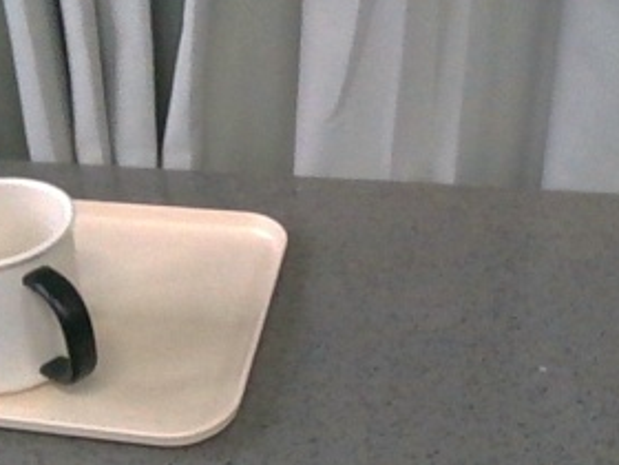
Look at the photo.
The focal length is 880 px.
- How far away from the viewer does the surface at [242, 184] sit? [inches] Leave out the unit.
= 27.2
- please estimate depth for the surface at [354, 319]
[inches] Leave out the unit.
= 20.9
- Give the depth of the surface at [242, 153] relative to the camera. [inches] Leave out the unit.
= 28.3
- does the camera sit more than 40 inches from the surface at [317, 271]
= Nope.
- Tell me: the surface at [553, 43] or the surface at [376, 350], which is nearer the camera?
= surface at [376, 350]
- How far away from the viewer does the surface at [593, 5] sit? [inches] Leave out the unit.
= 23.5
- Not the pixel distance, the real one: how far is the surface at [593, 5] from the surface at [242, 184]? [inches] Leave out the unit.
= 11.2
